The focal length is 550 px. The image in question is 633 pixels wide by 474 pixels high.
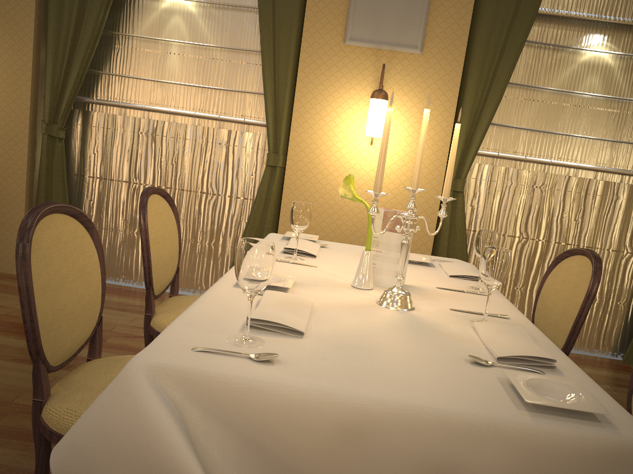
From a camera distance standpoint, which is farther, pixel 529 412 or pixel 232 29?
pixel 232 29

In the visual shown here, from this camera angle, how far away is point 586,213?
3875mm

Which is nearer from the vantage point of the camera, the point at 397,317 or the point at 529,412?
the point at 529,412

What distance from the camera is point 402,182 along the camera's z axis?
12.3 ft

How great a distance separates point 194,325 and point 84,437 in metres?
0.33

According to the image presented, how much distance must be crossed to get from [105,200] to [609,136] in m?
3.66

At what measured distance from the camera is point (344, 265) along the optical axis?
220cm

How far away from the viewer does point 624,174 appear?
3807mm

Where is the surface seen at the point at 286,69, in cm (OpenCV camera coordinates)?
(-20, -114, 371)

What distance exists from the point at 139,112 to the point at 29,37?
852 millimetres

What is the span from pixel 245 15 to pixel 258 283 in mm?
3212

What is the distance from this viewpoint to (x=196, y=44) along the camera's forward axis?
12.7ft

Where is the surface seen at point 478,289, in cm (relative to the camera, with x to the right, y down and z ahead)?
(61, 20, 207)

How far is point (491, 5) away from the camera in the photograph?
3.56 meters

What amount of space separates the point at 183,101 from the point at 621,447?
3.63 metres

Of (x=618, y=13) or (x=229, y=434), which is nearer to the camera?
(x=229, y=434)

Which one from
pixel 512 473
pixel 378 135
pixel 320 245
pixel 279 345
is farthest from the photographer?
pixel 378 135

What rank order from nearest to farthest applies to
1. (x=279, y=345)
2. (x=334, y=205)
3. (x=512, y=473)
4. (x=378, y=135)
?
(x=512, y=473) < (x=279, y=345) < (x=378, y=135) < (x=334, y=205)

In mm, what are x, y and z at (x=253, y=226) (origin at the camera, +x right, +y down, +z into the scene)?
(-449, -72, 3885)

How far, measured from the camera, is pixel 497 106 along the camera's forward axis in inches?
145

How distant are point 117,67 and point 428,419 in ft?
12.3

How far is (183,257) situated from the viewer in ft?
13.5

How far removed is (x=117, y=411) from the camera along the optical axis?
3.30ft
